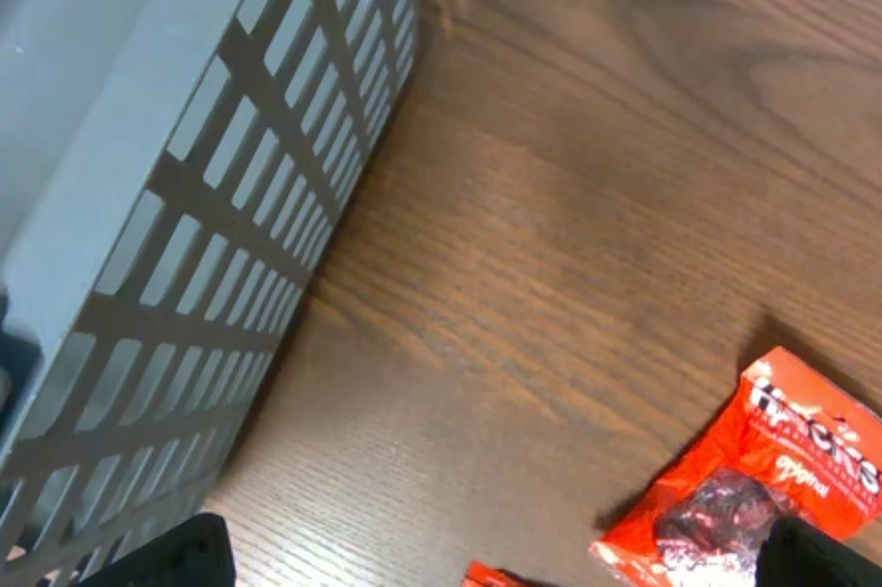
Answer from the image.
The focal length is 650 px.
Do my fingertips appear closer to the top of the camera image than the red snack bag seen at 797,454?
No.
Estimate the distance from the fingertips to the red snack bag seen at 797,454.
30.3 cm away.
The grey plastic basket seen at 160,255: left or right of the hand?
That's left.
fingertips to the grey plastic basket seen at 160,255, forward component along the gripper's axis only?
About 8.4 cm along the axis.
